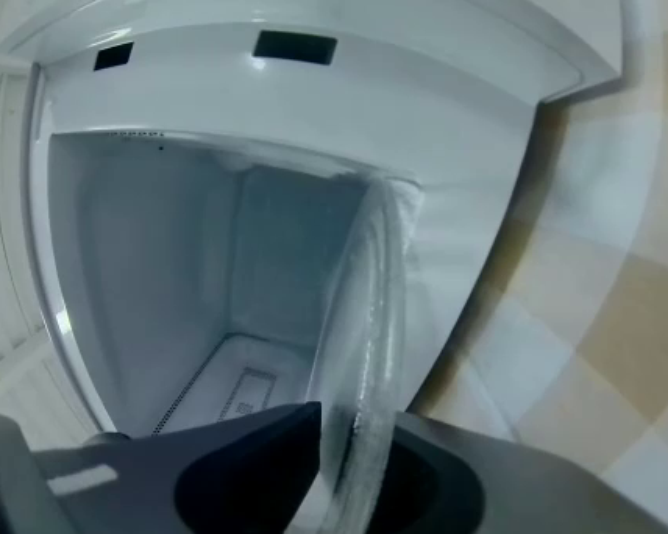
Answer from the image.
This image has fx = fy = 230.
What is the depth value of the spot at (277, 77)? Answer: Estimated at 2.5 in.
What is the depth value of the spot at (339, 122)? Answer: Estimated at 2.6 in.
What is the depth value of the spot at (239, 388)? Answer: Estimated at 12.2 in.
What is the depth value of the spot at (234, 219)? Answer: Estimated at 12.9 in.
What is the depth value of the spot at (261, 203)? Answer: Estimated at 12.7 in.
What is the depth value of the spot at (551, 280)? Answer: Estimated at 2.5 in.
